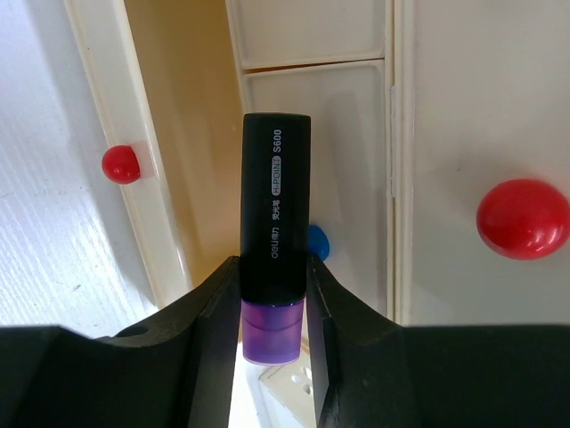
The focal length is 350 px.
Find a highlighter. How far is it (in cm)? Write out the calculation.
Location: (276, 156)
Opposite edges: (270, 365), (277, 113)
Size in the image = √((277 − 270)² + (365 − 113)²) = 252 px
True size ≈ 9.6 cm
Distance from the camera = focal length × true size ÷ size in the image = 350 × 9.6 ÷ 252 = 13.3 cm
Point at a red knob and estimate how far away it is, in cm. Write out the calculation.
Location: (523, 216)
Opposite edges: (523, 179), (523, 259)
Size in the image = 259 − 179 = 80 px
True size ≈ 1.9 cm
Distance from the camera = focal length × true size ÷ size in the image = 350 × 1.9 ÷ 80 = 8.3 cm
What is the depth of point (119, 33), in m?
0.128
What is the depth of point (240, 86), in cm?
15.8
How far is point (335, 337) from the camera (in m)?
0.068
